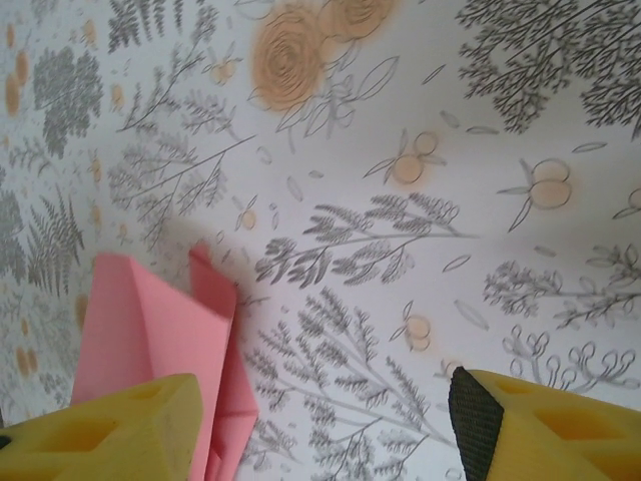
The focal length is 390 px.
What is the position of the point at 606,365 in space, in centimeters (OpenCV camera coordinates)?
(8.4, 3.7, 11.5)

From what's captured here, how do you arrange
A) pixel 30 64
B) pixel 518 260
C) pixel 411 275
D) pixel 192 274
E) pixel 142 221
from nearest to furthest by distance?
pixel 518 260
pixel 411 275
pixel 192 274
pixel 142 221
pixel 30 64

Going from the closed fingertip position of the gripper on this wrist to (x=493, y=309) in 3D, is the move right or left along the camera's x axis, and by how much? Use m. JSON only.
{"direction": "right", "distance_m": 0.057}

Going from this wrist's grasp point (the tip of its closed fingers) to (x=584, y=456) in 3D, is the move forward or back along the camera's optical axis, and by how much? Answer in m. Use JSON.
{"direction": "back", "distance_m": 0.037}

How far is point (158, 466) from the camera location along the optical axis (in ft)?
0.229

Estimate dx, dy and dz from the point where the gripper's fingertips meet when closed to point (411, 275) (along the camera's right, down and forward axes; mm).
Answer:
(32, -22, 56)

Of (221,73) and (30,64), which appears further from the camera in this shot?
(30,64)

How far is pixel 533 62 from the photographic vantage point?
0.384 ft

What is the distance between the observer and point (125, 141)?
264 millimetres

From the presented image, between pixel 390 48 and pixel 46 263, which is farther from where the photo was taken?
pixel 46 263

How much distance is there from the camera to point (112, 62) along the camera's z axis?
26.3cm

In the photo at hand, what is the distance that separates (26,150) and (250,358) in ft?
1.107

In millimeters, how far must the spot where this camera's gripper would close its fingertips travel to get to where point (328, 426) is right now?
105

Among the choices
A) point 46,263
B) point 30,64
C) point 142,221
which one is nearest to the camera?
point 142,221

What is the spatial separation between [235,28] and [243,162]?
0.065 meters

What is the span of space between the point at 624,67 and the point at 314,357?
15.4cm

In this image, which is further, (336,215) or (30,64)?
(30,64)

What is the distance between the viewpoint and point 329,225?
17.0cm

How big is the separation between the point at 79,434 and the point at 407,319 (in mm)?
113

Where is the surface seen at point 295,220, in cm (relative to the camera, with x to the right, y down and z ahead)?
(-1.3, -0.9, 18.1)

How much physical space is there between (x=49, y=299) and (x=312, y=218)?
1.147 ft

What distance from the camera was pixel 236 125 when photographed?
7.76 inches

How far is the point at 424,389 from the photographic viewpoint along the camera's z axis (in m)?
0.152

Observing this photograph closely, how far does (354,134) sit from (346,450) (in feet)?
0.461

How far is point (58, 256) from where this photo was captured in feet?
1.180

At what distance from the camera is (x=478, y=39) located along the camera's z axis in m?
0.126

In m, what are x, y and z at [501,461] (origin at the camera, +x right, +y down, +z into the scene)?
(0.032, 0.040, 0.070)
